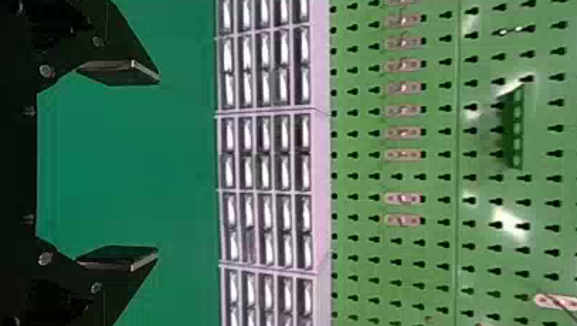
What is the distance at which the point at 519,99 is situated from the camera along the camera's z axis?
22.06 inches

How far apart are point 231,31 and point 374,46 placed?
1.070 feet

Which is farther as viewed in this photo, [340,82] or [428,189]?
[340,82]

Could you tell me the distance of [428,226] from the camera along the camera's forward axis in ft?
2.213

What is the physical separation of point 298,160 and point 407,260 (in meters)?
0.348

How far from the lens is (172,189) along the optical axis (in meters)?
0.546

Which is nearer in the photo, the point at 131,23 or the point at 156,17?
the point at 131,23

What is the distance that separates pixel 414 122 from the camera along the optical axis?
67.8 cm

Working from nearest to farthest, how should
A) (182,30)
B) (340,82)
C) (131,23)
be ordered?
(131,23) < (182,30) < (340,82)

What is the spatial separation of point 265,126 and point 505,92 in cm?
49.7

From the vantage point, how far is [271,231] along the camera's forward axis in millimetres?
640

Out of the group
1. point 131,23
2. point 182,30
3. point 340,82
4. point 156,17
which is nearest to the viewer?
point 131,23

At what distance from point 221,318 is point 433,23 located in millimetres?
798

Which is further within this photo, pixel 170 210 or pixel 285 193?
pixel 285 193

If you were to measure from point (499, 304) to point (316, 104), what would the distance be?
1.876 ft

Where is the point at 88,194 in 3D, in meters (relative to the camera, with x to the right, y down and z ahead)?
(-0.260, 0.042, 0.399)

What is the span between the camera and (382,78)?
698 millimetres

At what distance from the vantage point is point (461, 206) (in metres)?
0.651

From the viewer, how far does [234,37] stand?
65.3cm

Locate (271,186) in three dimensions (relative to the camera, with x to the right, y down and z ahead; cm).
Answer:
(-3.5, 4.8, 63.3)

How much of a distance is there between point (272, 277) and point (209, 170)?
260mm

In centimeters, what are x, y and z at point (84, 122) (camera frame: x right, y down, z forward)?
(-26.3, -5.2, 39.6)

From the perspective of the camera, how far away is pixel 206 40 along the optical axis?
2.098 feet
